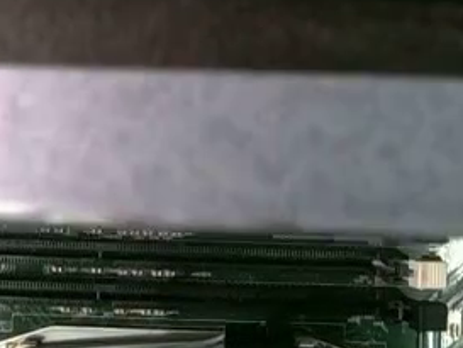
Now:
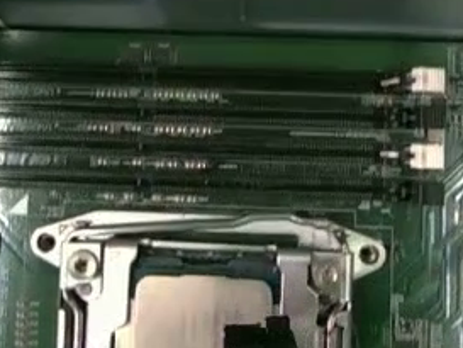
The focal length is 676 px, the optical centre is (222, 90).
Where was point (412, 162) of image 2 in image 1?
[411, 279]
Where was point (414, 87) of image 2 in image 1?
hidden
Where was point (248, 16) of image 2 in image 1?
hidden
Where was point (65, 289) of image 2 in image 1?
out of view
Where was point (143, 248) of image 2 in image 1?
out of view
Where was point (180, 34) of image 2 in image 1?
hidden
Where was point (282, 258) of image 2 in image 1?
out of view
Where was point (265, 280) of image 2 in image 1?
out of view
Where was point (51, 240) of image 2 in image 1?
out of view
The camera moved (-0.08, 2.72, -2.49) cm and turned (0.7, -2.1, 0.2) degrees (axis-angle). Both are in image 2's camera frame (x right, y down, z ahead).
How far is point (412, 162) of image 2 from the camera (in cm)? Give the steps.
In image 1: (411, 279)
Lens distortion: small
Corrected for the turn = (411, 279) rotated by (-0.7, 2.1, -0.2) degrees = (439, 289)
Disparity in y = 289 - 162 = 127 px
Pixels from centre = 289 - 90 = 199 px
Depth = (focal length · move down - pixels from centre · move ahead) / disparity = (676 · 2.72 - 199 · (-2.49)) / 127 = (1838.72 - (-495.51)) / 127 = 2334.23 / 127 = 18.4 cm
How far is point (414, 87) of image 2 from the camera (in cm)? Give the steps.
In image 1: hidden, so can't triangulate
Estimated depth ≈ 18.2 cm
